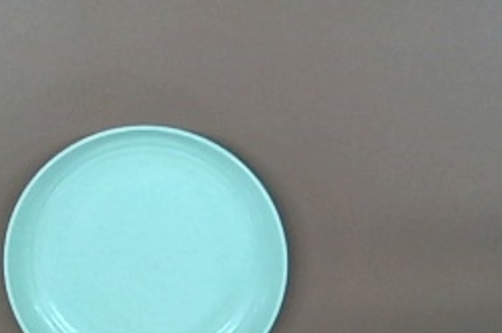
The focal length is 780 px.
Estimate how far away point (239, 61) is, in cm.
54.4
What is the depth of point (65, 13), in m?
0.538
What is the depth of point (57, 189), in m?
0.549
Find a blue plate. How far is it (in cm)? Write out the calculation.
Position in the image: (147, 247)
Opposite edges: (5, 262), (286, 262)
Size in pixels = 286 − 5 = 281 px
Actual size ≈ 19.8 cm
Depth = focal length × actual size ÷ size in pixels = 780 × 19.8 ÷ 281 = 55.0 cm
